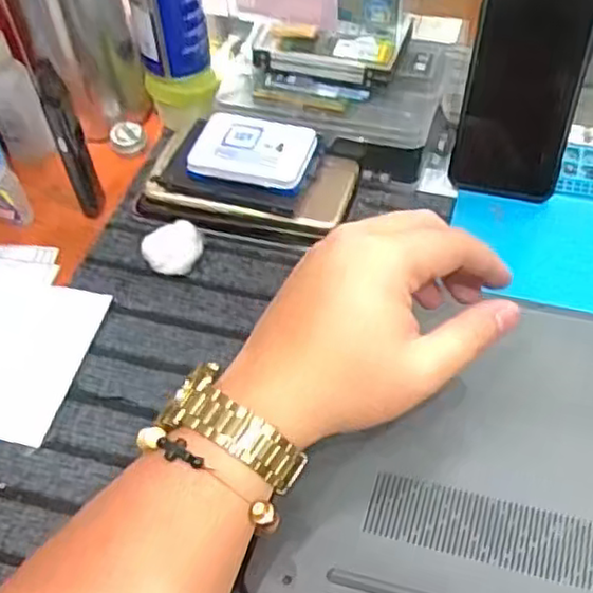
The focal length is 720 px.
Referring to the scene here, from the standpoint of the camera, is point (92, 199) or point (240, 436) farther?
point (92, 199)

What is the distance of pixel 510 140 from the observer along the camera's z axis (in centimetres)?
52.1

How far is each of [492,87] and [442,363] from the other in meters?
0.254

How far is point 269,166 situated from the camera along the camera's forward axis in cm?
50.4

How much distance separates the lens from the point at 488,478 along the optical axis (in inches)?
14.59

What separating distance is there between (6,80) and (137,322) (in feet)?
0.715

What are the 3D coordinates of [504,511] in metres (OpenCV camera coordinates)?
(0.110, 0.113, 0.359)

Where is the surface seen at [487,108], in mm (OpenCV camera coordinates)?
(133, -126, 520)

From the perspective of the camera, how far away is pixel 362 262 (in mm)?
339

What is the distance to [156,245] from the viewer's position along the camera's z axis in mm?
498

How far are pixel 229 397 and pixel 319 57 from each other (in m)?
0.288

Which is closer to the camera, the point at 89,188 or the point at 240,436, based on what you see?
the point at 240,436

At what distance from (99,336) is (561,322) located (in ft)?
0.944

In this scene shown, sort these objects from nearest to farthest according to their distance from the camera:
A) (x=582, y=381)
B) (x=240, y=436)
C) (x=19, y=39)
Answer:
(x=240, y=436)
(x=582, y=381)
(x=19, y=39)

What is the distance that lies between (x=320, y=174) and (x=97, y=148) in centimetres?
18.7

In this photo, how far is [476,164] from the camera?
53.0cm

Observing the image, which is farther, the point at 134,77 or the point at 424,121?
the point at 134,77

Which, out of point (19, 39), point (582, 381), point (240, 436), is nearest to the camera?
point (240, 436)

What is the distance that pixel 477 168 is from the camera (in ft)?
1.741

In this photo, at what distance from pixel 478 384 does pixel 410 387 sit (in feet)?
0.277

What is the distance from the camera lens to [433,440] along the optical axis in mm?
385

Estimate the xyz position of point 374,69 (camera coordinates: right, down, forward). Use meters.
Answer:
(0.054, -0.149, 0.517)

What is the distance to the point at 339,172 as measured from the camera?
535mm
